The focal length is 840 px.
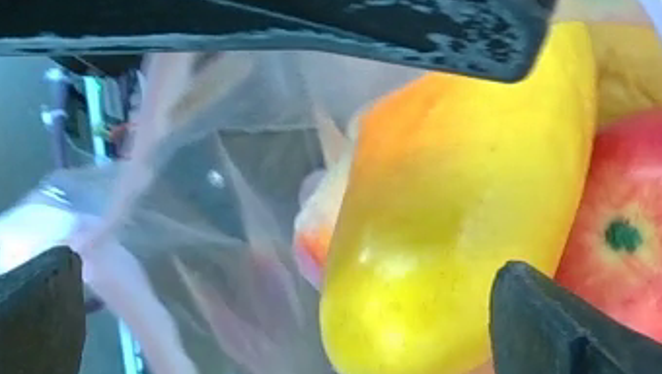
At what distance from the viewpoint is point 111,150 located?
503mm

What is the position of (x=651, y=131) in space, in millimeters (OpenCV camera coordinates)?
(83, -14, 217)

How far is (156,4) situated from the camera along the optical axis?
10.6 cm

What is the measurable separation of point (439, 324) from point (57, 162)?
15.50 inches

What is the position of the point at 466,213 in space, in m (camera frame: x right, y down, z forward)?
(0.029, 0.006, 0.178)

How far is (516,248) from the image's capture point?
17.9cm

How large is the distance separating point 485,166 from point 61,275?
3.62 inches

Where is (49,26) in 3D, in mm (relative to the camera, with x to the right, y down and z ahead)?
(-36, -21, 107)

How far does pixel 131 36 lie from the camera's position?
0.351ft

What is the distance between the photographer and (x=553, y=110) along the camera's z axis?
19.3cm

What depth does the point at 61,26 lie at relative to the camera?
0.107 m

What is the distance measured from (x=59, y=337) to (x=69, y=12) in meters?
0.056

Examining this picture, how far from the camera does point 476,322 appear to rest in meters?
0.173

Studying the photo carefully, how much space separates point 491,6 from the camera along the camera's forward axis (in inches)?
3.81

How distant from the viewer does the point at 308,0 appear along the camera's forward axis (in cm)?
10.2
